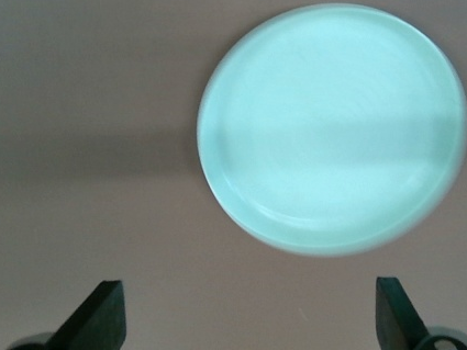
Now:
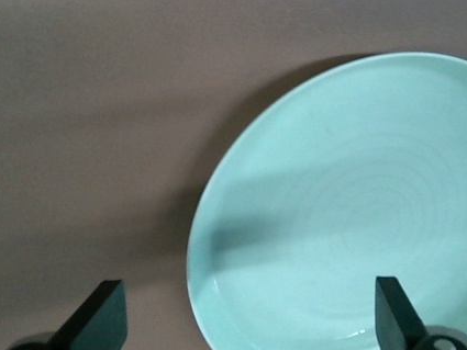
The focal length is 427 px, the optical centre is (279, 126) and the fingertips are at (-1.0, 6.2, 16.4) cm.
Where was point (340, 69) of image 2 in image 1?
[312, 13]
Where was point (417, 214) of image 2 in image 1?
[366, 131]
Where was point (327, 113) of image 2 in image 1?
[303, 46]
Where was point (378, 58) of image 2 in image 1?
[338, 9]
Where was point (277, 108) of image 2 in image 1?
[267, 35]
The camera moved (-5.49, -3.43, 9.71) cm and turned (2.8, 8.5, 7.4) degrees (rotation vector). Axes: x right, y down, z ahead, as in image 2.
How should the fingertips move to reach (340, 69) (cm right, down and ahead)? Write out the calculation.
Match in image 1: (312, 13)
Lens distortion: small
With the camera's turn undone = (312, 13) rotated by (-2.8, -8.5, -7.4) degrees = (235, 36)
Disparity in x = 235 − 340 = -105 px
Pixels from centre = 235 − 279 = -44 px
Depth = (focal length × move right − pixels from centre × move ahead) ÷ disparity = (427 × (-5.49) − (-44) × 9.71) ÷ (-105) = (-2344.23 − (-427.24)) ÷ (-105) = -1916.99 ÷ (-105) = 18.3 cm
Right of the camera = (x − centre x) × depth ÷ focal length = (340 − 279) × 18.3 ÷ 427 = 2.6 cm
Down from the camera = (y − centre y) × depth ÷ focal length = (69 − 126) × 18.3 ÷ 427 = -2.4 cm
From the fingertips = (right, down, depth) − fingertips = (2.6, -2.4, 18.3) − (-1.0, 6.2, 16.4) = (3.6, -8.6, 1.9) cm
Between the fingers? no
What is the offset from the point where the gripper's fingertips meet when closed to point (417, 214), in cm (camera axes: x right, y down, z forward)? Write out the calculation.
Match in image 1: (366, 131)
Lens distortion: small
With the camera's turn undone = (366, 131) rotated by (-2.8, -8.5, -7.4) degrees = (303, 145)
Disparity in x = 303 − 417 = -114 px
Pixels from centre = 303 − 279 = 24 px
Depth = (focal length × move right − pixels from centre × move ahead) ÷ disparity = (427 × (-5.49) − 24 × 9.71) ÷ (-114) = (-2344.23 − 233.04) ÷ (-114) = -2577.27 ÷ (-114) = 22.6 cm
Right of the camera = (x − centre x) × depth ÷ focal length = (417 − 279) × 22.6 ÷ 427 = 7.3 cm
Down from the camera = (y − centre y) × depth ÷ focal length = (214 − 126) × 22.6 ÷ 427 = 4.7 cm
From the fingertips = (right, down, depth) − fingertips = (7.3, 4.7, 22.6) − (-1.0, 6.2, 16.4) = (8.3, -1.5, 6.2) cm
Between the fingers? no
